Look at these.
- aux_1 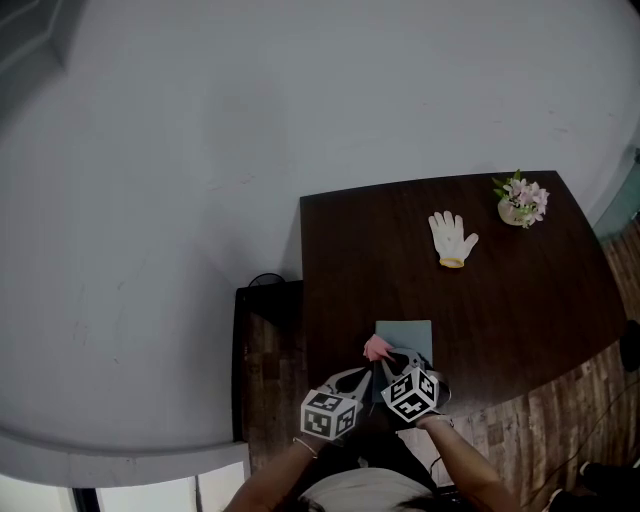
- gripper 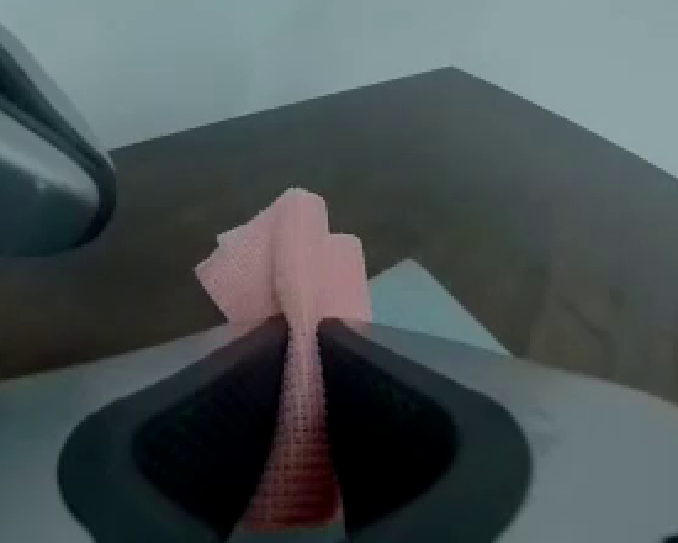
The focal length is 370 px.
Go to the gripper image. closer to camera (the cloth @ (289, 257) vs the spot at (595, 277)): cloth @ (289, 257)
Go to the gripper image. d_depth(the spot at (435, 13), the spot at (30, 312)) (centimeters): 41
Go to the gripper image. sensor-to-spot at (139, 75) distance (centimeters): 62
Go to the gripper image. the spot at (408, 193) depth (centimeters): 29
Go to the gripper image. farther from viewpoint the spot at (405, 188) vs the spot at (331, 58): spot at (331, 58)
